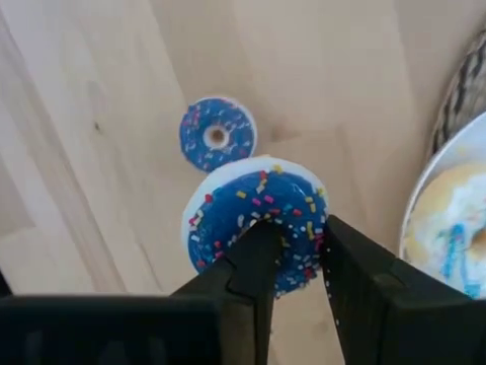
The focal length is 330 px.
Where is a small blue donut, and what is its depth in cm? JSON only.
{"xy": [219, 133], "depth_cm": 20.0}
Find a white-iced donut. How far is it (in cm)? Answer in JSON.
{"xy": [479, 237], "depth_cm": 17.8}
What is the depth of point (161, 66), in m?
0.207
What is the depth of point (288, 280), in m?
0.102
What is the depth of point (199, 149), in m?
0.200
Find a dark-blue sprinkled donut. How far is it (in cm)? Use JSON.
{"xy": [261, 188], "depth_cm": 9.5}
